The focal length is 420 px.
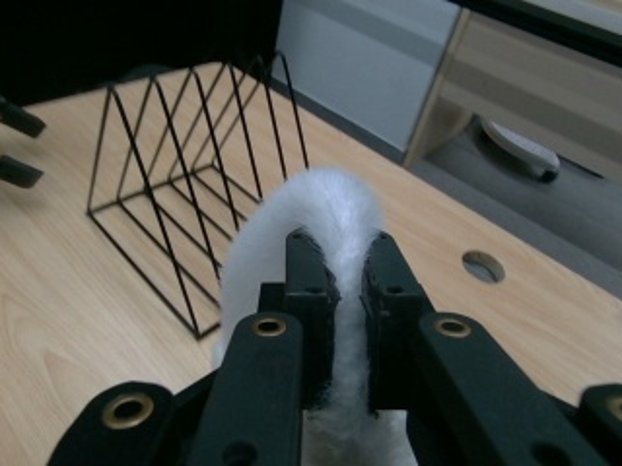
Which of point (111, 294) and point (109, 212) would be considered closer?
point (111, 294)

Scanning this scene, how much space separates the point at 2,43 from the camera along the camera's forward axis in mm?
1323

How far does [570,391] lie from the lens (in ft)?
1.246

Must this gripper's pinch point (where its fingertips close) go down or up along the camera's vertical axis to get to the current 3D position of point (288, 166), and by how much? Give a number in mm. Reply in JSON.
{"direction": "up", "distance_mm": 95}

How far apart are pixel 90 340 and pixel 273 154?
0.325 meters

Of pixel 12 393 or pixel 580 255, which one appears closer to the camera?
pixel 12 393

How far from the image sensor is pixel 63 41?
1448 millimetres

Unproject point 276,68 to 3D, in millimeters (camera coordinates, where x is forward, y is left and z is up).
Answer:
(1864, 151, 728)

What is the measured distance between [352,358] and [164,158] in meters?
0.481

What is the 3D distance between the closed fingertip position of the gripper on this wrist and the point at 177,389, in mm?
255

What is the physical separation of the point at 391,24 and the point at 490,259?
3.989 feet

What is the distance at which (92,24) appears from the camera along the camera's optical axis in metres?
1.475

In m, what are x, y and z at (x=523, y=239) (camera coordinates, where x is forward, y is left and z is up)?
(1.498, -0.748, -0.024)

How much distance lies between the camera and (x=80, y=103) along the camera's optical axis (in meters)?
0.565

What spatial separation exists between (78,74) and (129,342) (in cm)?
158.9

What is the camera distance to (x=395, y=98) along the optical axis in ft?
5.153

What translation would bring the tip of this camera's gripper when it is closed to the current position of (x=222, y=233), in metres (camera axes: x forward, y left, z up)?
(0.328, 0.099, 0.007)

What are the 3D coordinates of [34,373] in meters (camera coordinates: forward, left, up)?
(0.302, 0.204, -0.104)

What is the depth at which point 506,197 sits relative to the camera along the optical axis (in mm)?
1669

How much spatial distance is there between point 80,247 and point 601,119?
1.362 m

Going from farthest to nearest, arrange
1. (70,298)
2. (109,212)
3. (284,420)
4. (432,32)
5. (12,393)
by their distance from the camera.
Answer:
(432,32)
(109,212)
(70,298)
(12,393)
(284,420)

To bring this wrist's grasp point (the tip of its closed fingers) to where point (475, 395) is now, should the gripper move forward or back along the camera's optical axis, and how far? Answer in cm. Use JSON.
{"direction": "back", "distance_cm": 5.7}

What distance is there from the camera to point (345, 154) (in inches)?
23.32

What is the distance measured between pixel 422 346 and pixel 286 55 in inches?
74.75

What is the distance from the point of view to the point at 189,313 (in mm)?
364

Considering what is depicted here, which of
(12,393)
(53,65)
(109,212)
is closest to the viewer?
(12,393)
